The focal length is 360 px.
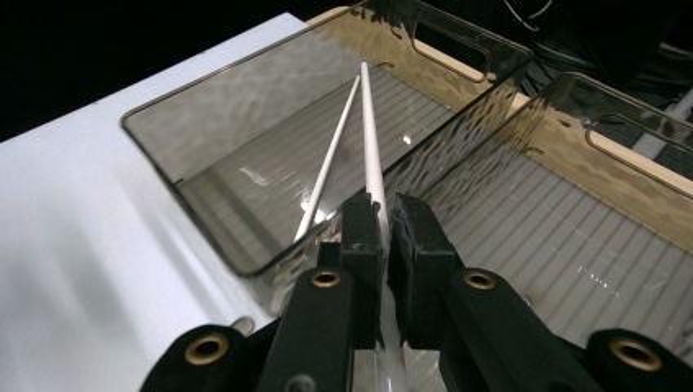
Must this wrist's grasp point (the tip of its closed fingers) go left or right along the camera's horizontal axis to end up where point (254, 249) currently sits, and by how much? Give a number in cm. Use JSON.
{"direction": "left", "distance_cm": 7.6}

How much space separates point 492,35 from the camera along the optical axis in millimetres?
283

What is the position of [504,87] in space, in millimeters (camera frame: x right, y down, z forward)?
(112, -77, 251)

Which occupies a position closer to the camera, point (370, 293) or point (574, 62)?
point (370, 293)

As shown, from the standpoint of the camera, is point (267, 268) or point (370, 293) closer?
point (370, 293)

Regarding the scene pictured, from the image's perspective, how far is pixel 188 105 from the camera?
0.857ft

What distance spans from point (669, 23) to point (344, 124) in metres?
1.247

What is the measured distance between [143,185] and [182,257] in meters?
0.084

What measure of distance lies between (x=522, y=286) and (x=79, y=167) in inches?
14.62

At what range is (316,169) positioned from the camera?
0.300 m

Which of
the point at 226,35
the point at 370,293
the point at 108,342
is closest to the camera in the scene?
the point at 370,293

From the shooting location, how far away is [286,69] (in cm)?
30.5

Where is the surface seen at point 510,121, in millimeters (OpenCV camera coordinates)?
(105, -47, 226)

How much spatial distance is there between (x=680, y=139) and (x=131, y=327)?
14.73 inches

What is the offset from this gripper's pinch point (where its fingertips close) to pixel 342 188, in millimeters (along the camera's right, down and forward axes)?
(-12, -12, 175)

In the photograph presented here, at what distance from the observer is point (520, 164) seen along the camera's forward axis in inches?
11.69

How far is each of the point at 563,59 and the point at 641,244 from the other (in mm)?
1363

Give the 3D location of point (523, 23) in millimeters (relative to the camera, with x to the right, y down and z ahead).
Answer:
(651, -632, 1292)

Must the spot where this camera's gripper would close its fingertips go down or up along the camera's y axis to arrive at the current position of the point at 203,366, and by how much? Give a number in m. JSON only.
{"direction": "down", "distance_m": 0.019}

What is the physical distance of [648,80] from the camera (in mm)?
1280

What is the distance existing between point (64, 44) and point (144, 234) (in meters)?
0.294

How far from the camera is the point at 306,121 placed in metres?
0.333

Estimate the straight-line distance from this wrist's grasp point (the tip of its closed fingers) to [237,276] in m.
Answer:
0.088

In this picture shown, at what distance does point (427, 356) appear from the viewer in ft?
0.696

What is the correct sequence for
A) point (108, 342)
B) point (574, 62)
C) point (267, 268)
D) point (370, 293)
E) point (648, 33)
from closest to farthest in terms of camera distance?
point (370, 293) → point (267, 268) → point (108, 342) → point (648, 33) → point (574, 62)

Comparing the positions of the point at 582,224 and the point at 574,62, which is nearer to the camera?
the point at 582,224

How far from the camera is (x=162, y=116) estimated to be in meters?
0.251
